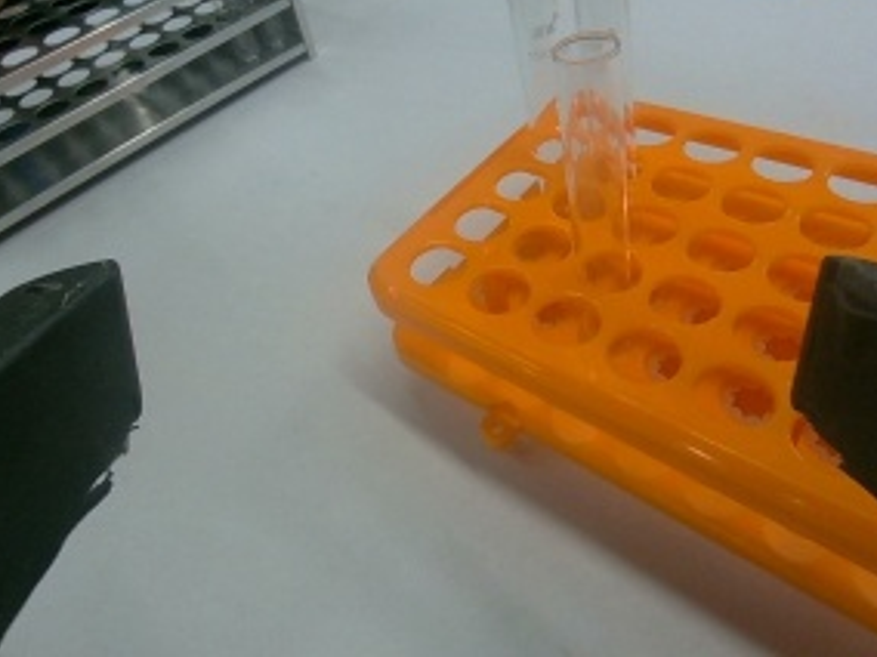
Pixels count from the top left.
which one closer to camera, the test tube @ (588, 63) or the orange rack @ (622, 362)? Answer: test tube
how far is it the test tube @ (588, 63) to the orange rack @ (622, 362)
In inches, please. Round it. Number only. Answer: 3
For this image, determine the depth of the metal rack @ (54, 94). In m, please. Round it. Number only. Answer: 0.36
